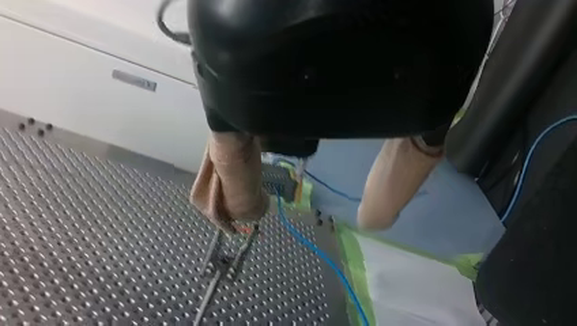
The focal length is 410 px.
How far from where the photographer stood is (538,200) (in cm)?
74.5

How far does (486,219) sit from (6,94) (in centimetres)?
129.2

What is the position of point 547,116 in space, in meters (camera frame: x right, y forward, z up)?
(0.675, 1.101, 0.159)

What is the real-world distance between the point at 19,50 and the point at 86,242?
2.605 feet

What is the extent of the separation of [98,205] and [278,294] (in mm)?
273

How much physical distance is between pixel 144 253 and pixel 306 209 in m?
0.35

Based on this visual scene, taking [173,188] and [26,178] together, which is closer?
[26,178]

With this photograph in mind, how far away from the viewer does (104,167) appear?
0.65 metres

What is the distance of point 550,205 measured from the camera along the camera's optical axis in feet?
2.35

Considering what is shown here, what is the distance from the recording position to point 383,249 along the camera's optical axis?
2.559ft

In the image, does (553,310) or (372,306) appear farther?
(553,310)

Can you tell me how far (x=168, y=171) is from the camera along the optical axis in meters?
0.72

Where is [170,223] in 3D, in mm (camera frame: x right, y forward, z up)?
(-176, 594, -68)

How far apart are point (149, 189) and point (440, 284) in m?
0.54

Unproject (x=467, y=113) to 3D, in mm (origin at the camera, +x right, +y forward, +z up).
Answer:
(552, 1315, 198)

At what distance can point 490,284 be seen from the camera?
0.78 meters

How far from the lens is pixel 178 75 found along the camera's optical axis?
111.2 centimetres

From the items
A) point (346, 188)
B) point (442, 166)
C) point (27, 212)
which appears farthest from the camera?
point (442, 166)

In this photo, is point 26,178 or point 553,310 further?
point 553,310

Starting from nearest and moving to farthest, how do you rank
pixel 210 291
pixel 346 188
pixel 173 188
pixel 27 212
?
pixel 210 291 → pixel 27 212 → pixel 173 188 → pixel 346 188

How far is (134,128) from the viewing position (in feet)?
3.77

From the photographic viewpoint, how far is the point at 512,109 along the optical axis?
1.17 meters

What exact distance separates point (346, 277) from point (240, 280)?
0.18 metres
